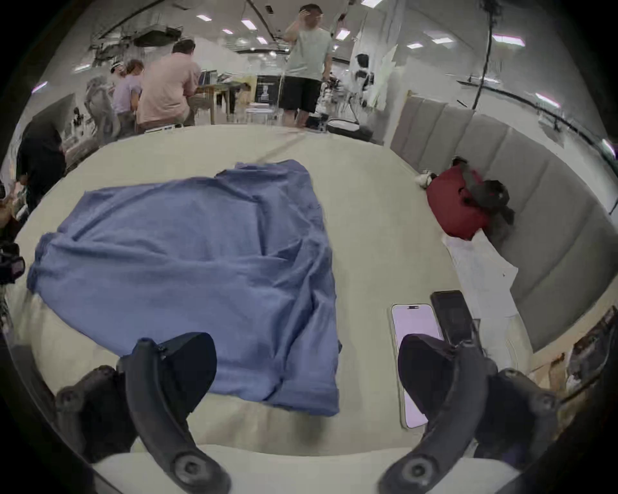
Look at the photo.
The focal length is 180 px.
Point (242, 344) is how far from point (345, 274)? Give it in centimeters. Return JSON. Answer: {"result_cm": 15.2}
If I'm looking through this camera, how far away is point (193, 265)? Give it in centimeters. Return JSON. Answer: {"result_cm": 19.9}
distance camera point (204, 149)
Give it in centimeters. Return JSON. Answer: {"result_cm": 46.7}
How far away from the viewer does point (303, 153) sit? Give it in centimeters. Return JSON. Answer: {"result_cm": 52.3}
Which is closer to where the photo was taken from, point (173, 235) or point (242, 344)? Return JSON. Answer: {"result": "point (242, 344)"}
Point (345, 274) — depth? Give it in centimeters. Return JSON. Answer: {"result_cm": 23.9}
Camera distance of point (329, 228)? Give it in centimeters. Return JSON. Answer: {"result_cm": 29.5}
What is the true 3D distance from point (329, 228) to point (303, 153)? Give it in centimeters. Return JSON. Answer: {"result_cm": 34.9}
